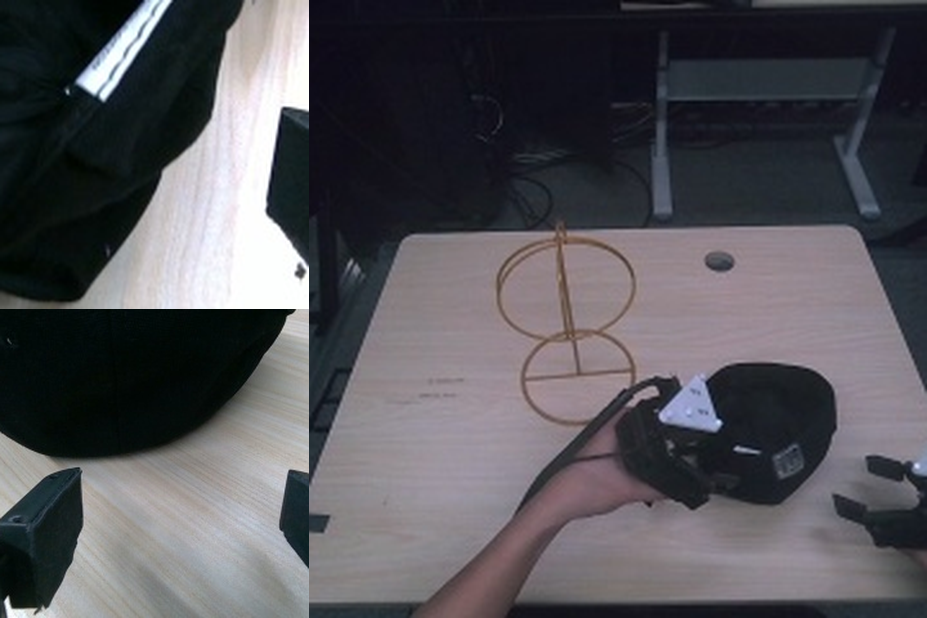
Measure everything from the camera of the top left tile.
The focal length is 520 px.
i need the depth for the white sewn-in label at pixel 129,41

I'd say 126 mm.

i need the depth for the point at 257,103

I'd say 246 mm.

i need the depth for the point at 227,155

I'd say 232 mm.

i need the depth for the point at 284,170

I'd say 106 mm.

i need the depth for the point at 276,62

I'd say 258 mm.

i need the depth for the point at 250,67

I'd say 255 mm.

